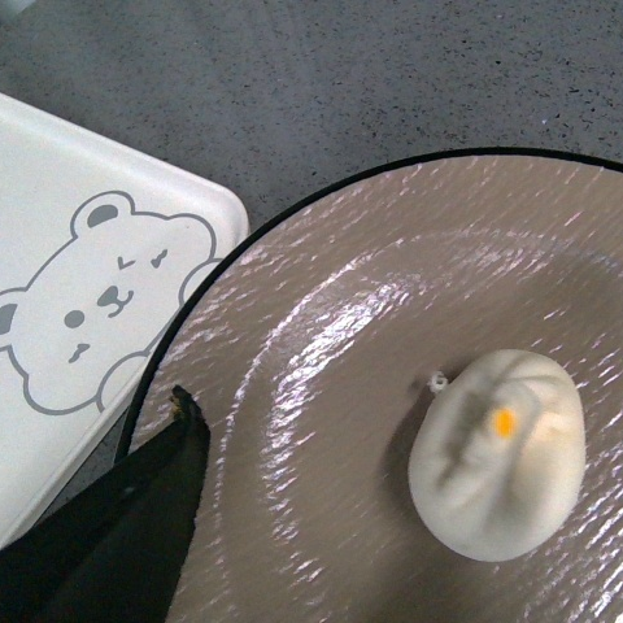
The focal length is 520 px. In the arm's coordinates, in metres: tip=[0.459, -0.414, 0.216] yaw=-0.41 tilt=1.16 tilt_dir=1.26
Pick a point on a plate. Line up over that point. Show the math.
Plate: at (430, 262)
Where the gripper would land: (436, 501)
Offset right in the image ≈ 0.002 m
Offset up in the image ≈ 0.087 m
Image right, in the arm's axes = (cos(yaw), sin(yaw)) = (cos(-0.41), sin(-0.41)) = (0.917, -0.399)
Image up, in the arm's axes = (-sin(yaw), cos(yaw)) = (0.399, 0.917)
Move = offset right · image right + offset up · image up = 0.002 · (0.917, -0.399) + 0.087 · (0.399, 0.917) = (0.037, 0.079) m
Goal = tip + move = (0.459, -0.414) + (0.037, 0.079) = (0.496, -0.335) m
Distance to move = √(0.037² + 0.079²) = 0.087 m
Lined up before moving (within 0.02 m)? 0.087 ≥ 0.02, so no
